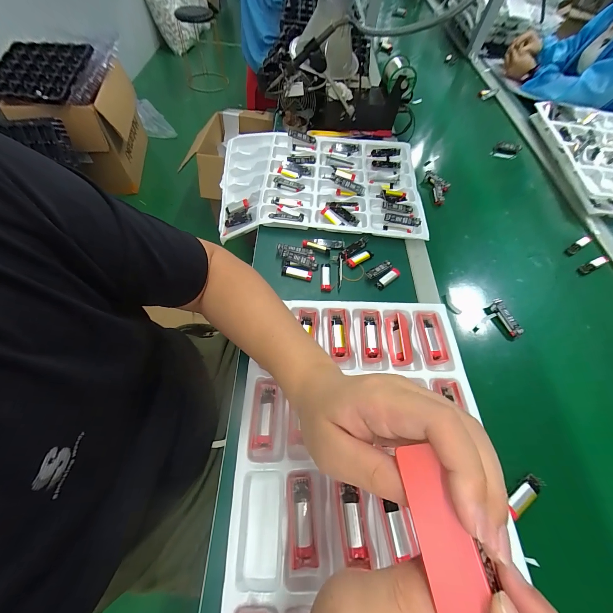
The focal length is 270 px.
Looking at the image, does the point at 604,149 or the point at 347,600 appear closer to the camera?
the point at 347,600

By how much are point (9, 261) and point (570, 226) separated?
0.943m

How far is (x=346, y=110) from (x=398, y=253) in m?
0.430

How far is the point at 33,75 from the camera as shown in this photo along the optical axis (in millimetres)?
1348

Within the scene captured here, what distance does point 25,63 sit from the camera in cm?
138.6

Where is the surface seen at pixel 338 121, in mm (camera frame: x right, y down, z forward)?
(87, -497, 730)

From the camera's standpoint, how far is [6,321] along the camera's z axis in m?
0.162

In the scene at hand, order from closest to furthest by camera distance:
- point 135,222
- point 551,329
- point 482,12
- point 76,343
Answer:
1. point 76,343
2. point 135,222
3. point 551,329
4. point 482,12

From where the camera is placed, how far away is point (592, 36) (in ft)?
3.627

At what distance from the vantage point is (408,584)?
0.124 m

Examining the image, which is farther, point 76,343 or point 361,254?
point 361,254

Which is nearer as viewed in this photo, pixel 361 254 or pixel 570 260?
pixel 361 254

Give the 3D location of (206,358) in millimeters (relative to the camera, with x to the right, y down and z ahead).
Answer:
(-183, 94, 495)

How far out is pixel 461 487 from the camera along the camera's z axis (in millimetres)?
113

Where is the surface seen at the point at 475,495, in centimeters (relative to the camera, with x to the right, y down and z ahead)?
(6.9, 7.7, 11.1)

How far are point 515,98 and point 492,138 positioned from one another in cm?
14.5

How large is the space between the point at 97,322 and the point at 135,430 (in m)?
0.138

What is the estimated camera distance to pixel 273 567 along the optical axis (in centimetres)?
28.9

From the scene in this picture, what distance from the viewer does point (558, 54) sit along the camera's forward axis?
1.114 metres

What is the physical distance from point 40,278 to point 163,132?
8.757 ft

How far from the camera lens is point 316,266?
494mm

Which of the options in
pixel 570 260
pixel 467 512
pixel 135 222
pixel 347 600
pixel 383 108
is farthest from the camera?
pixel 383 108

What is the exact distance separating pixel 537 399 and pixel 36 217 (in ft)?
2.291
